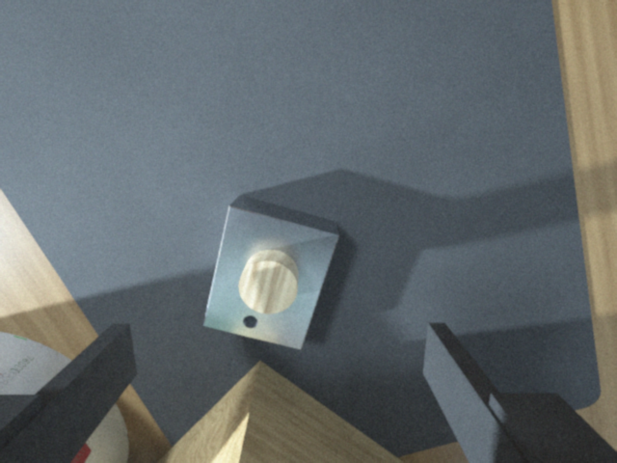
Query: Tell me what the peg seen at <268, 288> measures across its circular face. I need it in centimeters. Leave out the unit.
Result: 2.4
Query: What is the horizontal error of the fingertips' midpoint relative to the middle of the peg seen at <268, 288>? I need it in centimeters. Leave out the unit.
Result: 1.5
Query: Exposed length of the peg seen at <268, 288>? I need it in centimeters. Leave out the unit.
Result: 1.3
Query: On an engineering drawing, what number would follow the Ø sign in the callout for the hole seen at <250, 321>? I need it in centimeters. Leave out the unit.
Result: 0.7
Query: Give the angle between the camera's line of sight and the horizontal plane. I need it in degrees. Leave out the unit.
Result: 72
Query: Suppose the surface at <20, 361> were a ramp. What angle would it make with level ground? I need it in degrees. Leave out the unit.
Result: 85
